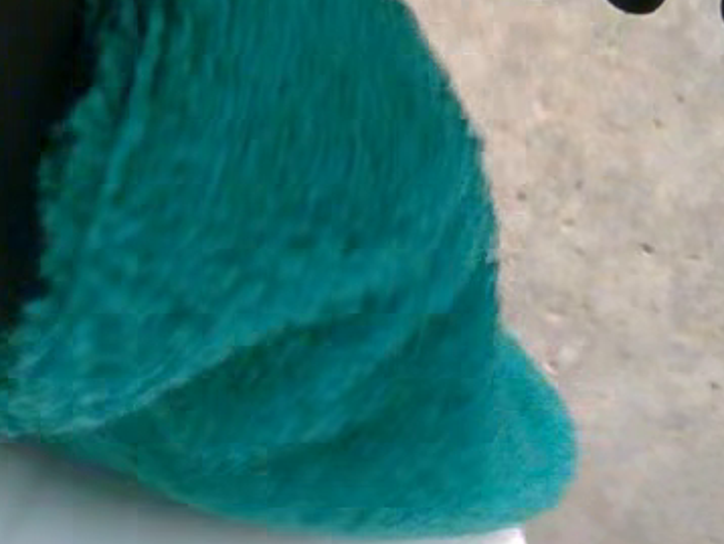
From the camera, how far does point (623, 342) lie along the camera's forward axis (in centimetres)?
52.3

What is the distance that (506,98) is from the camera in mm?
475

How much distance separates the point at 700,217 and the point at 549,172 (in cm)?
10.2

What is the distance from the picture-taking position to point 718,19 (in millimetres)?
458

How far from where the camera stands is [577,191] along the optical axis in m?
0.492

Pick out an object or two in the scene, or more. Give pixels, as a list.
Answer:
- green cloth (280, 272)

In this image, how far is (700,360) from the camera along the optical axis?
20.72 inches

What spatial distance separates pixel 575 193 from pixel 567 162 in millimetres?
20

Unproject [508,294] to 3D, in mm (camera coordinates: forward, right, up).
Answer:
(513, 95, -14)

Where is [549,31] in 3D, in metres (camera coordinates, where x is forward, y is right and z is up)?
(0.462, 0.110, 0.141)

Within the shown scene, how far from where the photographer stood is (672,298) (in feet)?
1.683

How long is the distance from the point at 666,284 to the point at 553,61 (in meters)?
0.163

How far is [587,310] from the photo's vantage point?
1.694 ft

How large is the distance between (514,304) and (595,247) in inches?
2.47

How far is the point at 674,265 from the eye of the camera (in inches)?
19.92
